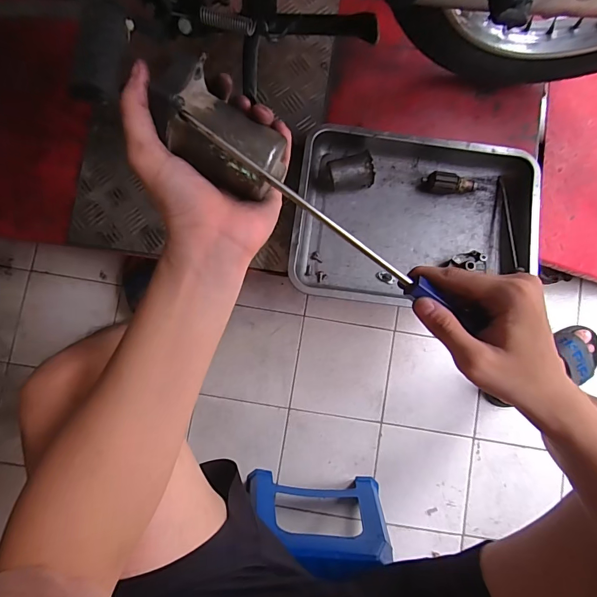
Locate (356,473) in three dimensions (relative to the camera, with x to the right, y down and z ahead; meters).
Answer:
(0.122, 0.368, 0.769)

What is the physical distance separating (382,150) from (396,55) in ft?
0.587

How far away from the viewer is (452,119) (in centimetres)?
66.7

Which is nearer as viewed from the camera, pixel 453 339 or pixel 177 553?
pixel 453 339

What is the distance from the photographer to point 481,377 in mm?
242

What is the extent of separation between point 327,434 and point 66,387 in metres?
0.593

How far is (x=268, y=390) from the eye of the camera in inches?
31.22

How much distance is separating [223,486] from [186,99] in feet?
1.312

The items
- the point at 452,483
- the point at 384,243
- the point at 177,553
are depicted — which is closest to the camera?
the point at 177,553

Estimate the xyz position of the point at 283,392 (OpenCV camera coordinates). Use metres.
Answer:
(-0.032, 0.203, 0.791)

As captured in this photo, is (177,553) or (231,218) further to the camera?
(177,553)

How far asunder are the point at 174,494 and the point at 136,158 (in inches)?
10.66

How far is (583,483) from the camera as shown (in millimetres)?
268

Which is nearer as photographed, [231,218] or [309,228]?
[231,218]

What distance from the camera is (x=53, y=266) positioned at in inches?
31.98

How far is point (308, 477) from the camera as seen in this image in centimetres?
75.9

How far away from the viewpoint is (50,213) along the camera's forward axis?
64.7cm

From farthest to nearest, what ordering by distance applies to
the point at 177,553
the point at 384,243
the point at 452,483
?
the point at 452,483 > the point at 384,243 > the point at 177,553

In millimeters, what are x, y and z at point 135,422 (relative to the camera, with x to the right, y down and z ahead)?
(-103, 79, 235)

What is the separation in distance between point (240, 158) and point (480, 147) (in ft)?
1.735

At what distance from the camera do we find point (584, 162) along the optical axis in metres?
0.706

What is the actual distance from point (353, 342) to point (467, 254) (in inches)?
11.88

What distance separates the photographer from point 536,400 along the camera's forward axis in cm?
24.4
